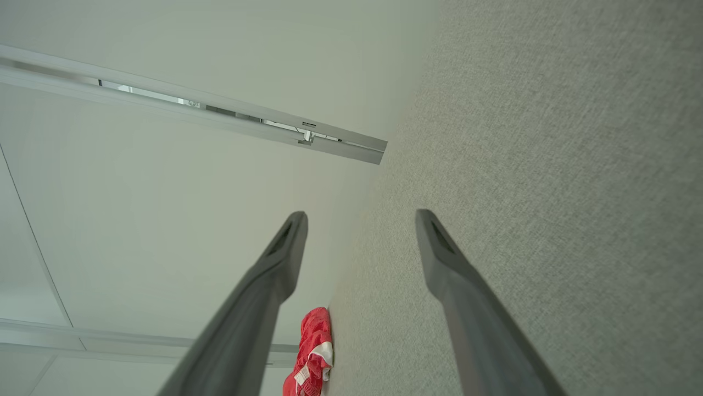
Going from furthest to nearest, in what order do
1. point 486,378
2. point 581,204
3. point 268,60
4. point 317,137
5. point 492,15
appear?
point 317,137 > point 268,60 > point 492,15 > point 581,204 > point 486,378

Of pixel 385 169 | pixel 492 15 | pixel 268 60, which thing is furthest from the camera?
pixel 268 60

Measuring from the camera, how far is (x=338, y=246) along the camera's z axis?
952 mm

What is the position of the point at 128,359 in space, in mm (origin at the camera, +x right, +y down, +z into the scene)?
(-930, 679, 1086)

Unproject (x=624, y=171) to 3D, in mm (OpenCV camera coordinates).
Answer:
(126, -11, 121)

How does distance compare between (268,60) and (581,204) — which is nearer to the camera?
(581,204)

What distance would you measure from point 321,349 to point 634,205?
48.5 centimetres

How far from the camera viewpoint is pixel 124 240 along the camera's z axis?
84.6cm

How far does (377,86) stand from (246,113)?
339mm

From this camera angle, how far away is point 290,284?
0.088 meters

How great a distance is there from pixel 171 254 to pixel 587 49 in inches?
42.72

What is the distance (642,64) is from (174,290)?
4.042ft

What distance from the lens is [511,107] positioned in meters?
0.190

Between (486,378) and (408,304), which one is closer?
(486,378)

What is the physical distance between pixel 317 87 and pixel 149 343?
1.224 metres

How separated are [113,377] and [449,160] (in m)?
1.523

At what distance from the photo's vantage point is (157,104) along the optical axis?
649 millimetres

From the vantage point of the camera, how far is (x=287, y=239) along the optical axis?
93 mm

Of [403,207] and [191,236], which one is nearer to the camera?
[403,207]

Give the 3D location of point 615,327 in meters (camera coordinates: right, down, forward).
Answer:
(0.118, 0.058, 0.115)

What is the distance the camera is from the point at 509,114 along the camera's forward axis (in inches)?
7.54

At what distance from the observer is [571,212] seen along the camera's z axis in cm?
14.0

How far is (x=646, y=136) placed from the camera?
0.114 meters
